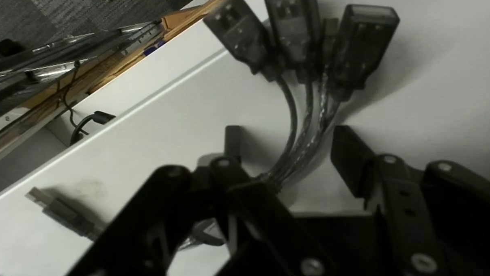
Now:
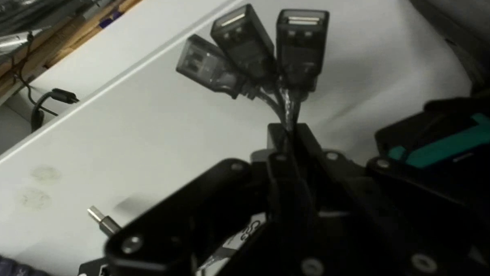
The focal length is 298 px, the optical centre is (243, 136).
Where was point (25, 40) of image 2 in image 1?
[72, 68]
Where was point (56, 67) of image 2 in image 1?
[99, 92]
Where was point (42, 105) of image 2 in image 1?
[83, 128]
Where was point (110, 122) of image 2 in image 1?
[169, 127]
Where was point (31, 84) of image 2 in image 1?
[73, 108]
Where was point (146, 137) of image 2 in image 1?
[208, 147]
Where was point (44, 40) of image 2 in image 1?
[89, 68]
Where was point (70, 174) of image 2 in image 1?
[114, 190]
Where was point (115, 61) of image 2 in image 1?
[157, 86]
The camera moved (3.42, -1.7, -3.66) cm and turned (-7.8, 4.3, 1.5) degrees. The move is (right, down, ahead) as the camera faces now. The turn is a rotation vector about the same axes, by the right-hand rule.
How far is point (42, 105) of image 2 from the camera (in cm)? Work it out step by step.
In image 1: (83, 128)
Lens distortion: small
With the camera's turn undone = (83, 128) rotated by (7.8, -4.3, -1.5) degrees = (50, 90)
Shift in y = 90 - 105 = -15 px
Pixels from centre = 90 - 136 = -46 px
Depth = (focal length * move down - pixels from centre * move ahead) / shift = (298 * (-1.7) - (-46) * (-3.66)) / (-15) = (-506.6 - 168.36) / (-15) = -674.96 / (-15) = 45.0 cm
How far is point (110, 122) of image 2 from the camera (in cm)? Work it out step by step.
In image 1: (169, 127)
Lens distortion: small
With the camera's turn undone = (169, 127) rotated by (7.8, -4.3, -1.5) degrees = (143, 88)
Shift in y = 88 - 122 = -34 px
Pixels from centre = 88 - 136 = -48 px
Depth = (focal length * move down - pixels from centre * move ahead) / shift = (298 * (-1.7) - (-48) * (-3.66)) / (-34) = (-506.6 - 175.68) / (-34) = -682.28 / (-34) = 20.1 cm
